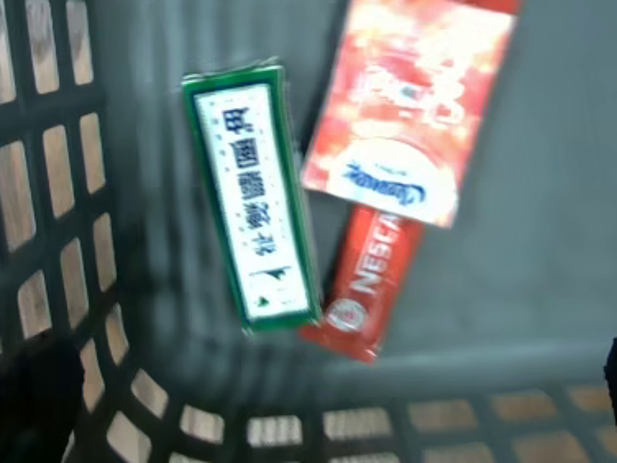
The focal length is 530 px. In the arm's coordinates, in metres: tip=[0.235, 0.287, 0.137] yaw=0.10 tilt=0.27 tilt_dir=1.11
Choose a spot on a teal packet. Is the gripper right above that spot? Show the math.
Teal packet: pixel (235, 99)
Going straight down, the gripper lands at: (305, 203)
Error right in the image ≈ -0.022 m
Error up in the image ≈ 0.036 m
Image right, in the arm's axes = (cos(yaw), sin(yaw)) = (cos(0.10), sin(0.10)) = (0.995, 0.100)
Image up, in the arm's axes = (-sin(yaw), cos(yaw)) = (-0.100, 0.995)
Move = error right · image right + error up · image up = -0.022 · (0.995, 0.100) + 0.036 · (-0.100, 0.995) = (-0.025, 0.034) m
Target = tip + move = (0.235, 0.287) + (-0.025, 0.034) = (0.210, 0.321) m
Length of the move = √((-0.025)² + 0.034²) = 0.042 m
Lined up (within 0.02 m)? 0.042 ≥ 0.02, so no
